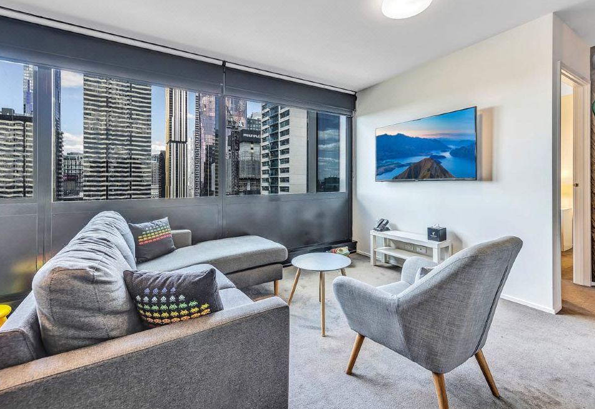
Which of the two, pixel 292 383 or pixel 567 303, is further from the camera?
pixel 567 303

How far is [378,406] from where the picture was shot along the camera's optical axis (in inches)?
57.1

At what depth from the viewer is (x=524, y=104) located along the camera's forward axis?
2.58 meters

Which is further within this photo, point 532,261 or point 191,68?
point 191,68

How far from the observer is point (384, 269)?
3.70 metres

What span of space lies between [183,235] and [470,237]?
300 centimetres

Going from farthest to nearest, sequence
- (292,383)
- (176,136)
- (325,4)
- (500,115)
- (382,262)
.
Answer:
(382,262), (176,136), (500,115), (325,4), (292,383)

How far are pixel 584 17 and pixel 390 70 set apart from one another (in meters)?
1.68

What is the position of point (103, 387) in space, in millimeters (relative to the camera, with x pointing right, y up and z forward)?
(-580, -548, 874)

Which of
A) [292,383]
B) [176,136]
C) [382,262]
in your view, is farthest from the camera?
[382,262]

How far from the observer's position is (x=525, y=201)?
259cm

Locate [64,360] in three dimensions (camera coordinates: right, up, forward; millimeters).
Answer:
(-691, -461, 865)

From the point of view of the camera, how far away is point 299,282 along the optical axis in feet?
10.4

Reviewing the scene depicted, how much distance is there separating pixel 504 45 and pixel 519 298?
2.32m

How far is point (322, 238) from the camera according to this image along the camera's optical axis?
4308mm

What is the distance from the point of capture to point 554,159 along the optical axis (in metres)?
2.42

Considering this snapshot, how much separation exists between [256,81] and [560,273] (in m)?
3.60

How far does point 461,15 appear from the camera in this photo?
2399mm

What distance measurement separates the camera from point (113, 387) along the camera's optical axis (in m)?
0.89

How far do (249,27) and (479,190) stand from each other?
270 cm

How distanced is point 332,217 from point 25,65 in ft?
12.1

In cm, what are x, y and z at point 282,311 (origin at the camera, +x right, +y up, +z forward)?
(-6, -44, 120)

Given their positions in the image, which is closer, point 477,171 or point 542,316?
point 542,316
